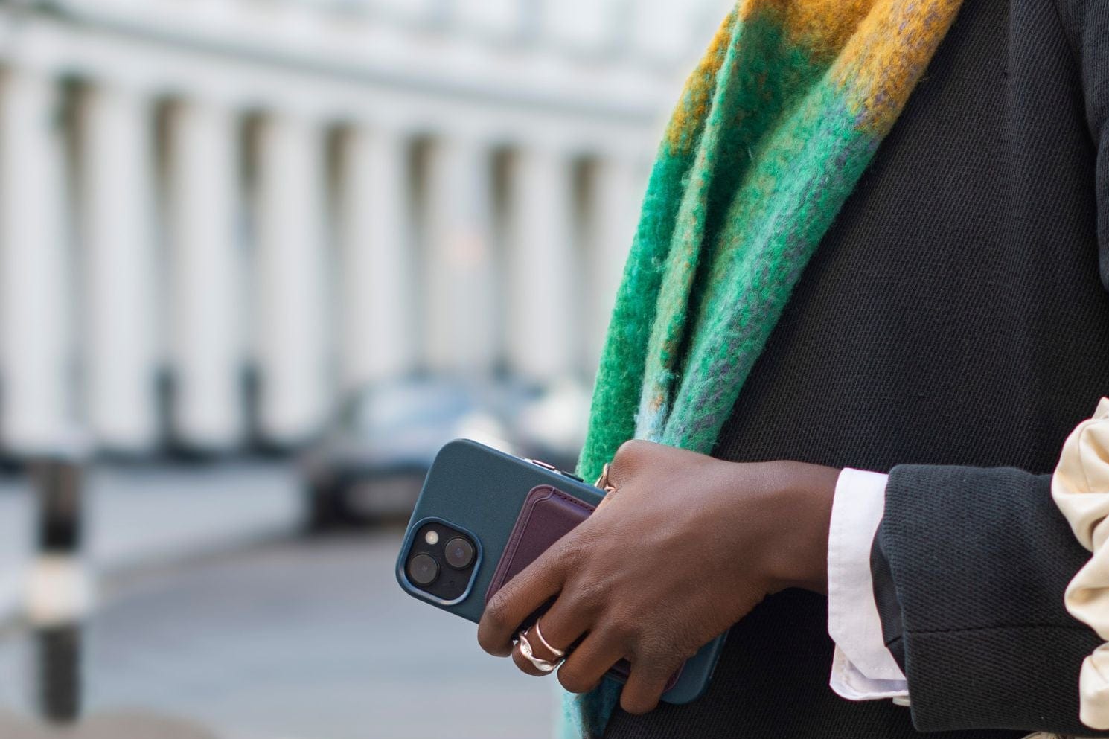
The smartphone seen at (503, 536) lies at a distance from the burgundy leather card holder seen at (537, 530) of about 0.02 m.
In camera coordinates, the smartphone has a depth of 1.33 m.
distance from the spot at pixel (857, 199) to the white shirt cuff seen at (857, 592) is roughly 0.18 m
